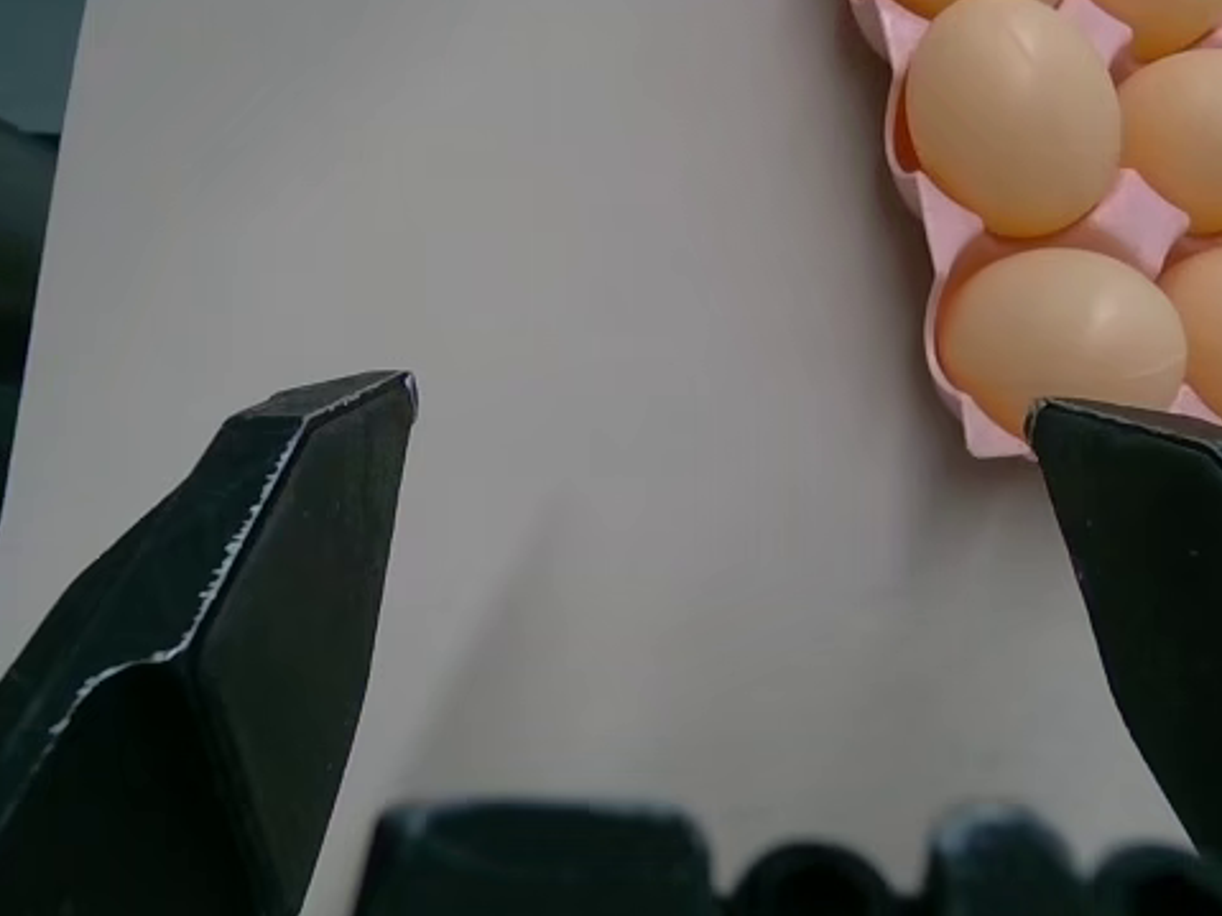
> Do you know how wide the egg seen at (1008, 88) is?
It's about 4.8 centimetres across.
